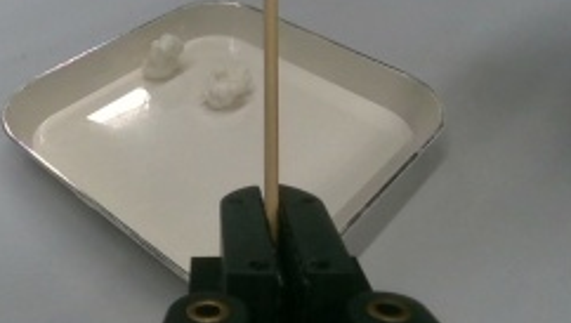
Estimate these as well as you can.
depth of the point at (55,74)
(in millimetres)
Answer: 224 millimetres
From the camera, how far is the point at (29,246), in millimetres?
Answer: 175 millimetres
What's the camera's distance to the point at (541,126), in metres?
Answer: 0.264 metres
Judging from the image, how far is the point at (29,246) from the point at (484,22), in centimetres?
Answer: 29.2 centimetres
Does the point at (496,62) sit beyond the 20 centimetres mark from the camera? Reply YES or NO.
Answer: YES
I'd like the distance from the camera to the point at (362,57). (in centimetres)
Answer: 25.7 centimetres
